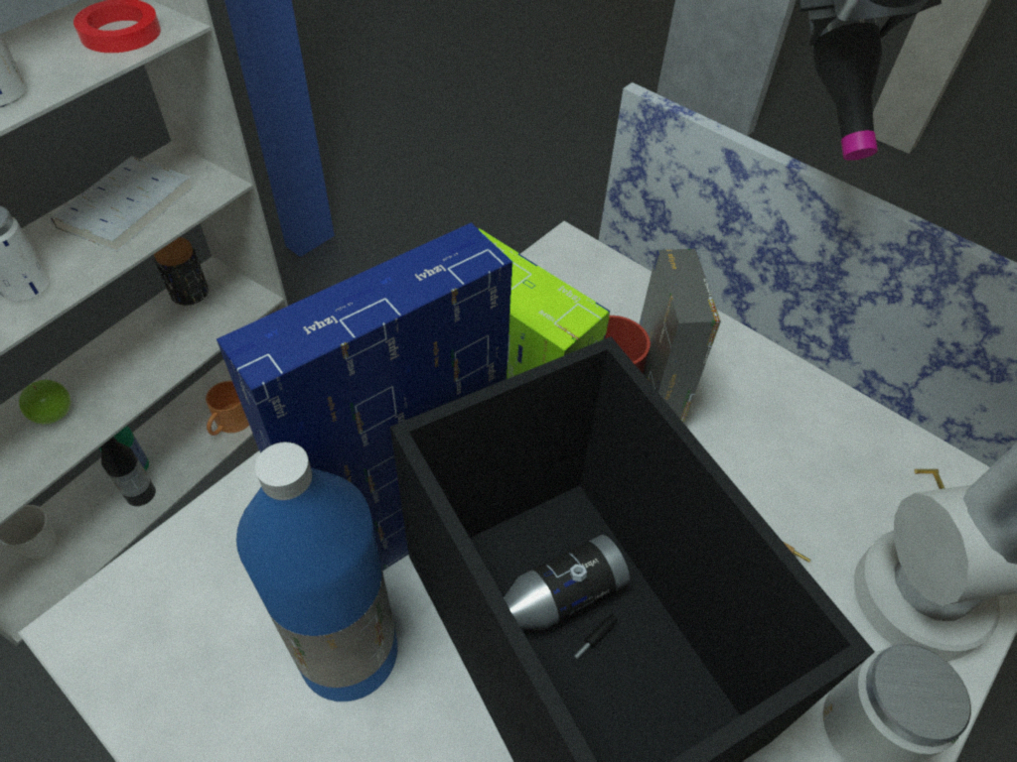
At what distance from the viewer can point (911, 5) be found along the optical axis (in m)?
0.660

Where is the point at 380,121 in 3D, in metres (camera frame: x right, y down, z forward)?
(-0.413, -0.840, 2.511)

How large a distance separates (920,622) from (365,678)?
49.0 cm

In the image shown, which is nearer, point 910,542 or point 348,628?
point 348,628

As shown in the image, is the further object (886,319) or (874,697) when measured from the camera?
(886,319)

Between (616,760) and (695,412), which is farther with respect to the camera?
(695,412)

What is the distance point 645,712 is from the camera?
0.669m

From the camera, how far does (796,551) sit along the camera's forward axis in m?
0.768

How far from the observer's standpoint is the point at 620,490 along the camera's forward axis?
722 mm

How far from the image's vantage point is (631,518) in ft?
2.371

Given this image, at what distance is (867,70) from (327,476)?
2.034ft

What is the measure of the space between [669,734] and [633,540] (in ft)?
0.556

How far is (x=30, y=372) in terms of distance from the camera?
182.3cm

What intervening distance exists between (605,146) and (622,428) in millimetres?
1975

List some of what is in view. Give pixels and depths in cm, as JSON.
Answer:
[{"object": "box", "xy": [375, 362], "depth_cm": 52.6}]

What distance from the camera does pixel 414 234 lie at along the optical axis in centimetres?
217.4

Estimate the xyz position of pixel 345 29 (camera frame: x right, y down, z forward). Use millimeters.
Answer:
(-604, -1302, 2872)

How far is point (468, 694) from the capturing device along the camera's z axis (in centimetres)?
67.7
